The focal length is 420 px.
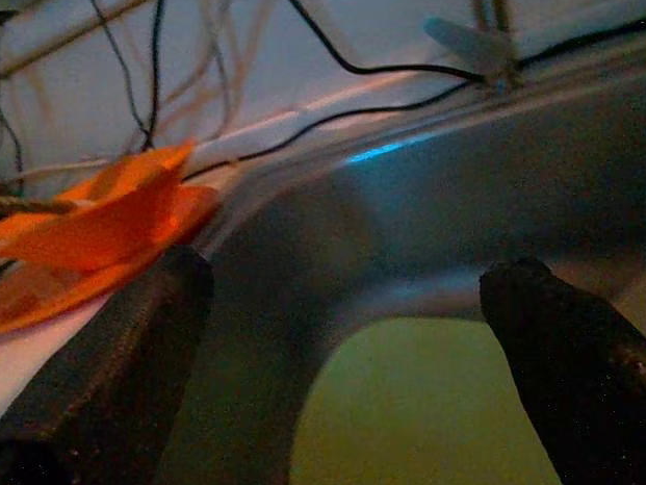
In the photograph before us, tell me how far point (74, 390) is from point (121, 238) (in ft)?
0.959

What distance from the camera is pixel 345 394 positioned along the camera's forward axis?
1.139 feet

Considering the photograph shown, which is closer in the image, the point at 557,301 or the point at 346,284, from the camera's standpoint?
the point at 557,301

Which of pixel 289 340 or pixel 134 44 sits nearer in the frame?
pixel 289 340

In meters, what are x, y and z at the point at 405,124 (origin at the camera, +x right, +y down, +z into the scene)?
(0.073, -0.107, 0.376)

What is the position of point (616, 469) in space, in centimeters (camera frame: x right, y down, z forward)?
(4.3, 3.3, 6.2)

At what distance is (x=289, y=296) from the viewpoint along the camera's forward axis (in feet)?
1.222

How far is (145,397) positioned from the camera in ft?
0.215

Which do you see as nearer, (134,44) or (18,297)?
(18,297)

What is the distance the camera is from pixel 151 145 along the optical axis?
506mm

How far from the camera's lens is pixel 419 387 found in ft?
1.060

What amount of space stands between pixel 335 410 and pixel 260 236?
15.6 cm

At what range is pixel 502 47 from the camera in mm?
320

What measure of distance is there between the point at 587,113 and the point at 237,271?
0.293 metres

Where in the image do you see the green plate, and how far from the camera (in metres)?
(427, 401), 0.311 metres

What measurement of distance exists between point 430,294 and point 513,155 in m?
0.143

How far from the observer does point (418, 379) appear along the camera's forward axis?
1.085ft

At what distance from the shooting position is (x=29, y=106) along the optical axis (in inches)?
20.64
